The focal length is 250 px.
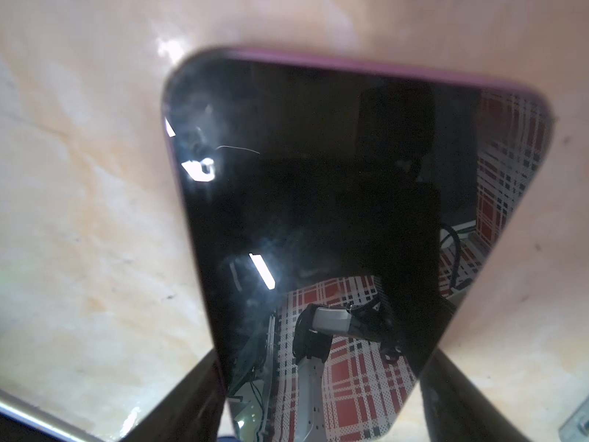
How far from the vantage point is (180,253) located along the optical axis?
73mm

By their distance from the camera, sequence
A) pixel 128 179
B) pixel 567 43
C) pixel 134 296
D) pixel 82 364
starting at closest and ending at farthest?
1. pixel 567 43
2. pixel 128 179
3. pixel 134 296
4. pixel 82 364

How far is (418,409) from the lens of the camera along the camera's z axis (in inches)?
4.62

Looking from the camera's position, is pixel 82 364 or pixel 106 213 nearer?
pixel 106 213

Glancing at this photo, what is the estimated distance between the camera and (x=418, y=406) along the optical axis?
4.57 inches

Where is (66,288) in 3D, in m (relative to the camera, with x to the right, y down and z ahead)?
(-0.069, 0.019, 0.085)

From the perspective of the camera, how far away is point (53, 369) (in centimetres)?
11.4

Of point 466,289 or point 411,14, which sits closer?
point 411,14

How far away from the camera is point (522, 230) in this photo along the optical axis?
0.193ft

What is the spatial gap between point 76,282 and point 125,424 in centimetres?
10.6

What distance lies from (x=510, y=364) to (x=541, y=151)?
8.9cm

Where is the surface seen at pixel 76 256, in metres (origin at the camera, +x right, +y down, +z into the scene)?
(-0.060, 0.009, 0.077)

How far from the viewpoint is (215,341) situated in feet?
0.28

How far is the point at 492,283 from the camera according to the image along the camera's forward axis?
0.07 metres

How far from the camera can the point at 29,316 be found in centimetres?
9.5

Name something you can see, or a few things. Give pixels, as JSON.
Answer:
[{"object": "purple phone", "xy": [308, 172]}]

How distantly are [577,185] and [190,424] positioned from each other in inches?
4.75

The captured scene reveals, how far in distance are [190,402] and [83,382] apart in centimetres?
7.5
